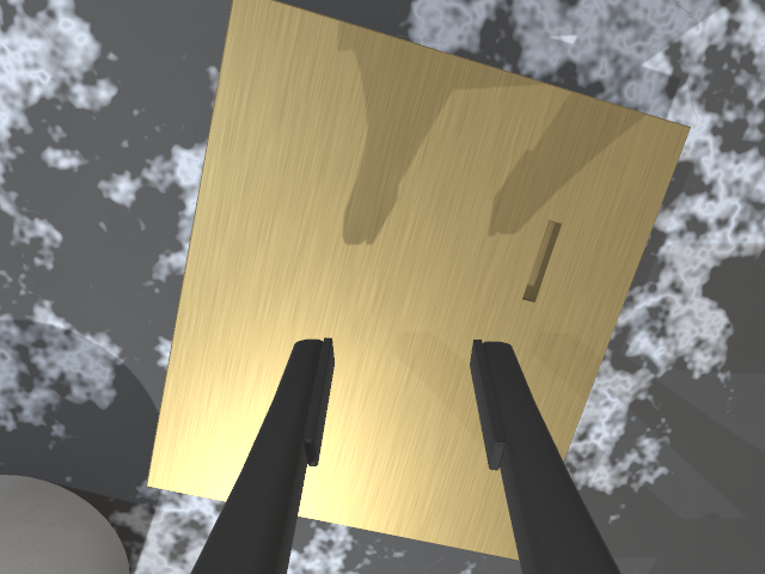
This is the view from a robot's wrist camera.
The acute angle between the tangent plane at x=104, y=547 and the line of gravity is 4 deg.
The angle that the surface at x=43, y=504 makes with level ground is 86 deg.
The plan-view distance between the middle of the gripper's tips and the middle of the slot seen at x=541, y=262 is 5 centimetres.
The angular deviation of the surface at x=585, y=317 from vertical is 90 deg.
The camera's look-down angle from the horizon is 78 deg.
